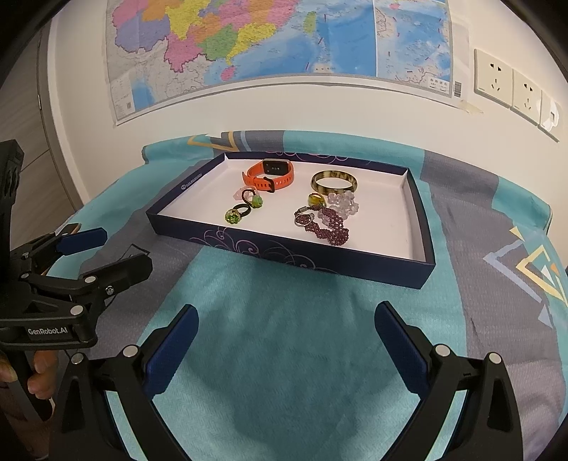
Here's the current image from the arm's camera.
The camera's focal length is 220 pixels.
For this image, is pixel (x=172, y=151) less than 30 centimetres away from the camera? True or false? Answer: false
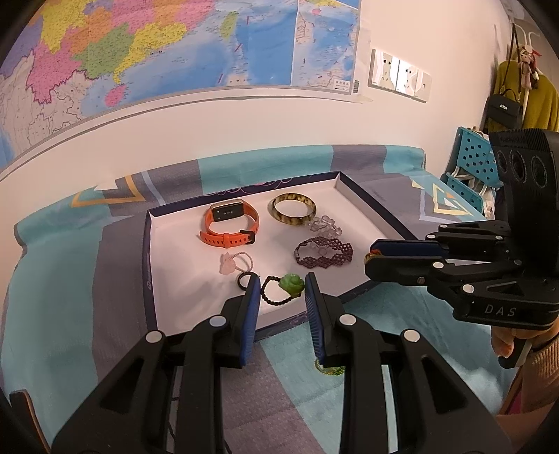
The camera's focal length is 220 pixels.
For this image, is pixel (x=265, y=359) less than 10 centimetres away from the camera? True or false? Answer: false
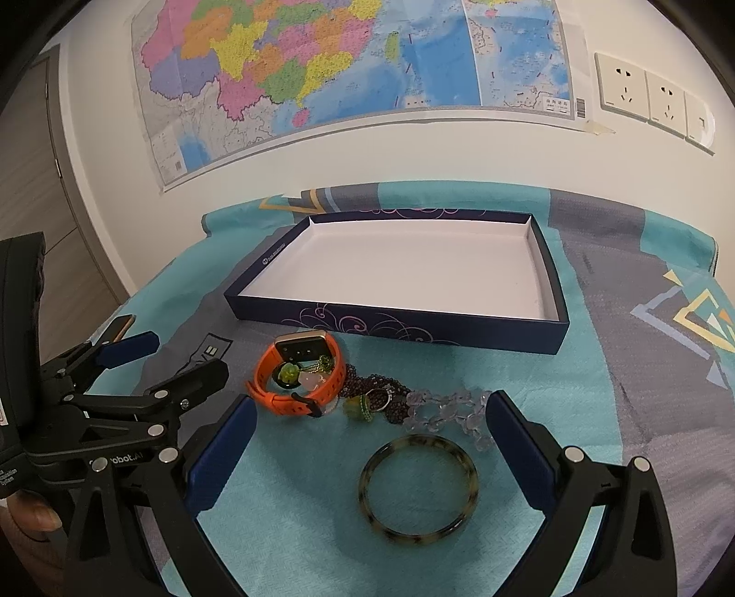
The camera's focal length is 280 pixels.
For this image, is pixel (x=437, y=240) less than 20 centimetres away from the camera? True or false? Answer: false
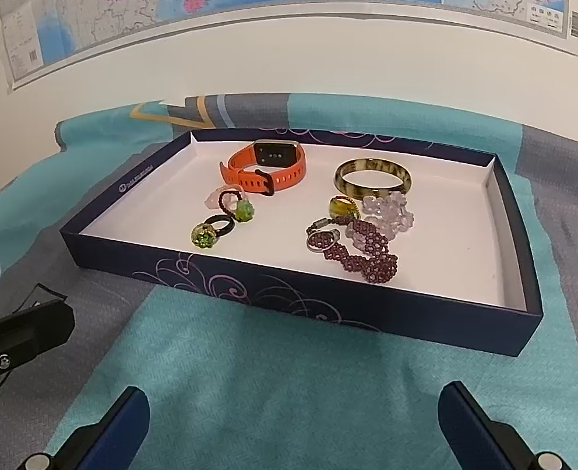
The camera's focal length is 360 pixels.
For this image, is pixel (x=374, y=330) less than 9 centimetres away from the camera? True or false? Answer: false
